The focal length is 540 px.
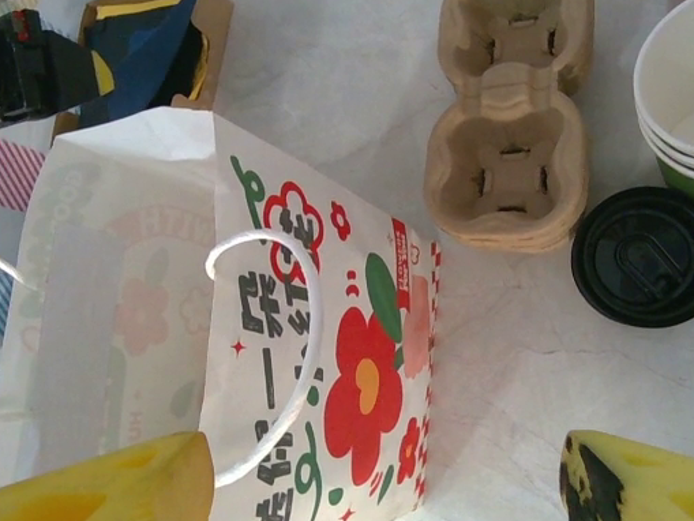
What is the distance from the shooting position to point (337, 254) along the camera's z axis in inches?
11.20

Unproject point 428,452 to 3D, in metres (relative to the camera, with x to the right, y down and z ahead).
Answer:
(0.065, 0.151, 0.421)

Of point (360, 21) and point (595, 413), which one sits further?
point (360, 21)

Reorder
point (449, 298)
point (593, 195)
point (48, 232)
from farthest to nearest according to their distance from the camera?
1. point (449, 298)
2. point (593, 195)
3. point (48, 232)

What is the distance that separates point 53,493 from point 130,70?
0.68 m

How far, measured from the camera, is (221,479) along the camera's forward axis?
19.9 cm

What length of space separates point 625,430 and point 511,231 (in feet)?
0.52

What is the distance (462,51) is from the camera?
1.292ft

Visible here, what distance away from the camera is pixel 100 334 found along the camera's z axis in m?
0.31

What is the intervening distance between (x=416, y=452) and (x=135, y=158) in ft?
0.91

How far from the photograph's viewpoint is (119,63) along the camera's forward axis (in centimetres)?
67.6

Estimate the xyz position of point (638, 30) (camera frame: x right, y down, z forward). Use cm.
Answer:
(22.6, -17.8, 39.9)

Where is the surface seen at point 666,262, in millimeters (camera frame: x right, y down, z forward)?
(209, 1, 338)

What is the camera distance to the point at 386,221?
35.3 cm

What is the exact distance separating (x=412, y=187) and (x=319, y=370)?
0.25 metres

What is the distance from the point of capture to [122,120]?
0.850 ft

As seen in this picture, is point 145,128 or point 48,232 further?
point 48,232

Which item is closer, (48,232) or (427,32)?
(48,232)

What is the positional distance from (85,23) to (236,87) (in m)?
0.25

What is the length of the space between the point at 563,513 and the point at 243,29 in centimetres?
58.9

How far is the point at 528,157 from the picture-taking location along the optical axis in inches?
15.05

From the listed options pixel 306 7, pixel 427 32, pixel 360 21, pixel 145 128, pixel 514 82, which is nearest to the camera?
pixel 145 128

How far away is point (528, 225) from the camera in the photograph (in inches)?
13.20
